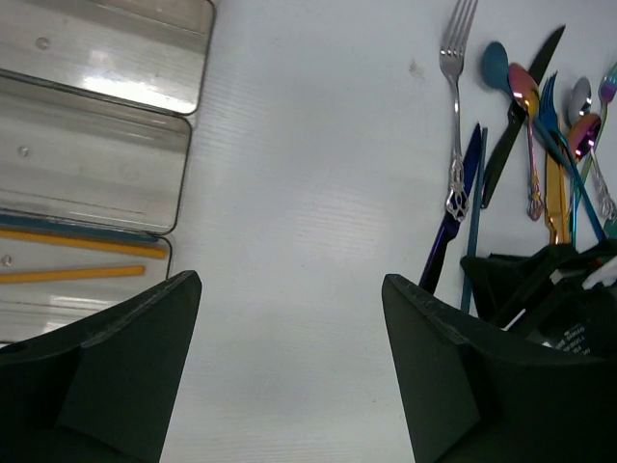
(1) Distance, please: fingertips to the silver fork near (459, 26).
Solution: 33.8 cm
(2) Please report the distance between the lens and the blue chopstick near (472, 245).
Solution: 37.6 cm
(3) From the wrist camera view, how far is the black knife near (517, 115) from the fingertips?
Solution: 34.7 cm
(4) Whether the blue chopstick near (472, 245) is to the gripper's right.
Solution: yes
